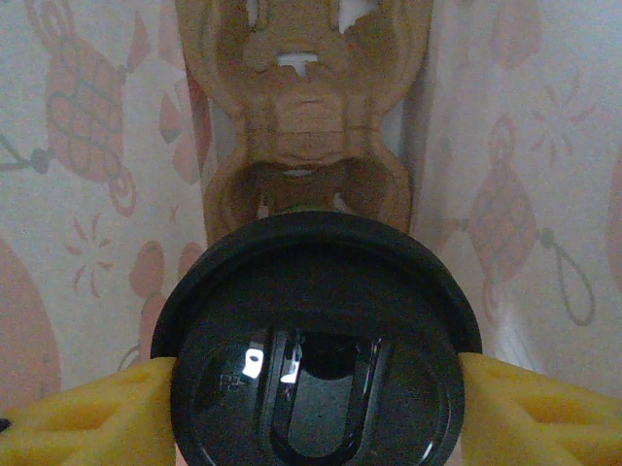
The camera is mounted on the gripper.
the point at (314, 382) z distance from camera (m) = 0.079
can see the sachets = no
the point at (323, 232) range from camera (m) = 0.086
